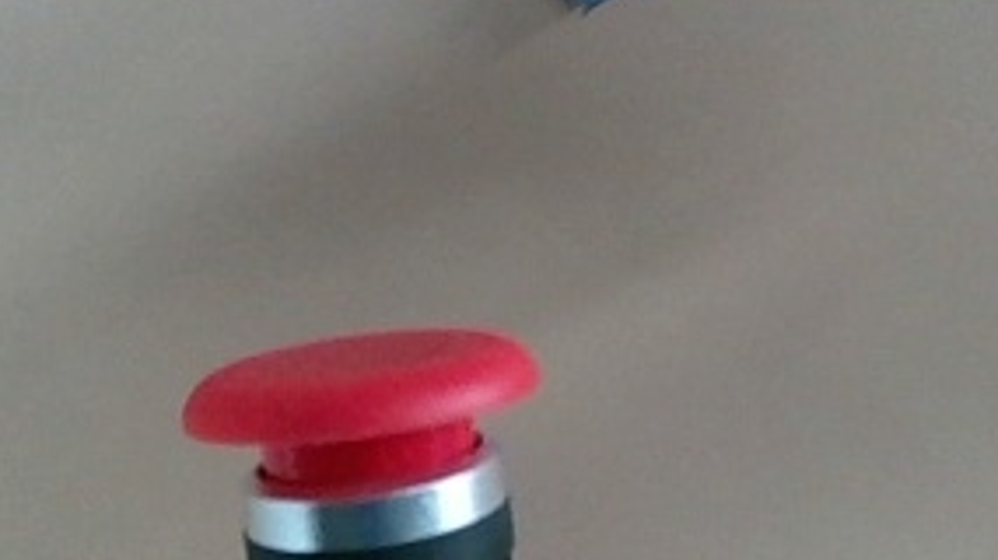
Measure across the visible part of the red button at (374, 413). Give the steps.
True size ≈ 3.6 cm
Edges: (187, 431), (515, 401)
Size in pixels = √((515 − 187)² + (431 − 401)²) = 329 px
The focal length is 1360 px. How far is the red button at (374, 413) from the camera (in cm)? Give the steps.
Depth = focal length × true size ÷ size in pixels = 1360 × 3.6 ÷ 329 = 14.9 cm
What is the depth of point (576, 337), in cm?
43.7
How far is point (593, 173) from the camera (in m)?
0.42
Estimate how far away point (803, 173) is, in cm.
42.3
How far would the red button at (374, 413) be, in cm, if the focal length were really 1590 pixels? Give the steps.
Depth = focal length × true size ÷ size in pixels = 1590 × 3.6 ÷ 329 = 17.4 cm
